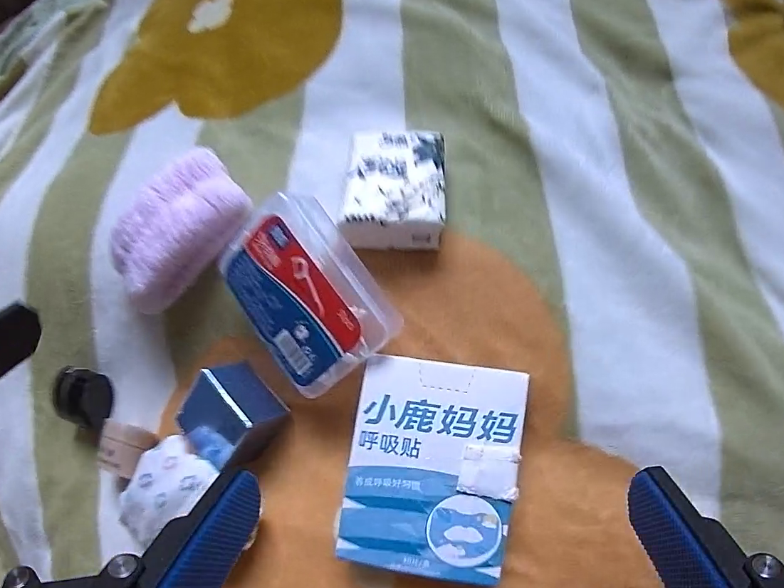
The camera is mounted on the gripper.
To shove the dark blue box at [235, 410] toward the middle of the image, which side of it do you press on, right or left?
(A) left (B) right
A
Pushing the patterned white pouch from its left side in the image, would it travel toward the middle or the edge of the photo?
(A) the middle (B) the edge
A
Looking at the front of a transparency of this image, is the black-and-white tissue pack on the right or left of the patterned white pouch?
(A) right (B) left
A
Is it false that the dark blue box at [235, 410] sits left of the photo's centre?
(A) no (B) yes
A
